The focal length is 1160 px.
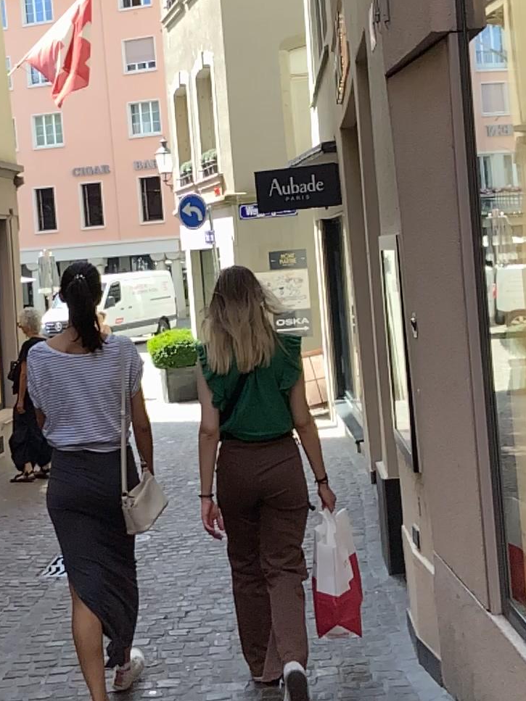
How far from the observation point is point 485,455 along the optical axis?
3.65 meters

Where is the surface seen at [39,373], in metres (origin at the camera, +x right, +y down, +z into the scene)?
(-0.80, 0.08, 4.14)

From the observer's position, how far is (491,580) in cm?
369

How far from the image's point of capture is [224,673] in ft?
15.4

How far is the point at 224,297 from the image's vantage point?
4171 mm

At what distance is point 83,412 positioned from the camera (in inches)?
162

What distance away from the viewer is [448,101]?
11.2ft

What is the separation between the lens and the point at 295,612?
420cm

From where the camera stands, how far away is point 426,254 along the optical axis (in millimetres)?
3682

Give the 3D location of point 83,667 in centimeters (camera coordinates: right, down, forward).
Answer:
(-65, 113, 424)

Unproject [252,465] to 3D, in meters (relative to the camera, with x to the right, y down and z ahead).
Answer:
(-0.04, 0.42, 4.29)

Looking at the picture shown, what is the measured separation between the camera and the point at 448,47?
341 cm
